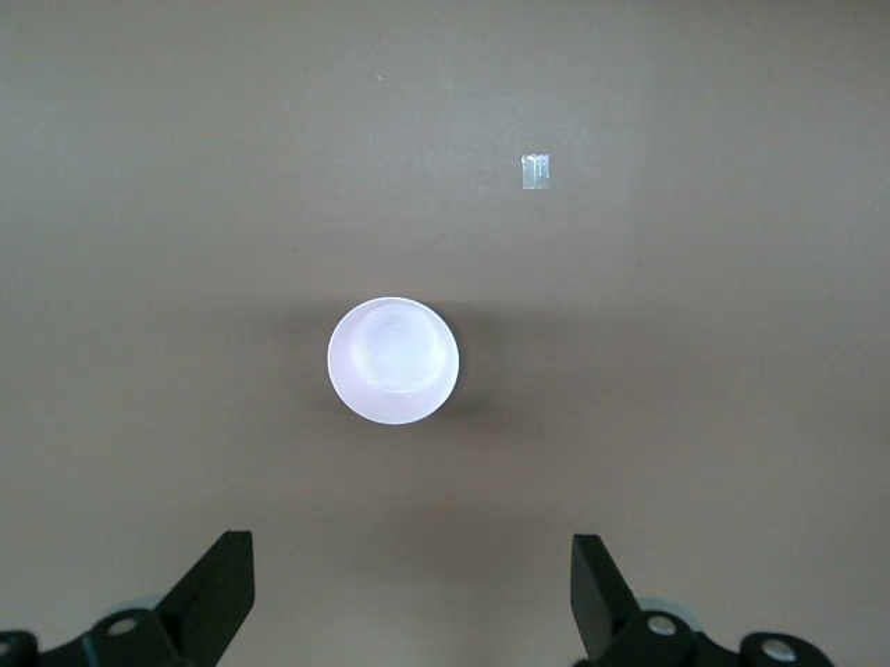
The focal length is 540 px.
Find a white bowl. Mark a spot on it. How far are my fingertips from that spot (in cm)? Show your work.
Where the fingertips would meet: pixel (415, 543), depth ≈ 16.4 cm
White bowl: pixel (394, 361), depth ≈ 53.7 cm
Ahead = object depth - fingertip depth = 53.7 - 16.4 = 37.3 cm
Right of the fingertips ≈ -4.4 cm
Down from the fingertips ≈ -4.0 cm
Total distance = sqrt(ahead^2 + right^2 + down^2) = sqrt(37.3^2 + (-4.4)^2 + (-4.0)^2) = 37.8 cm
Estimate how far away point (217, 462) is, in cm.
56.9
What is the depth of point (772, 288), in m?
0.51
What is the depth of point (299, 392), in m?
0.55
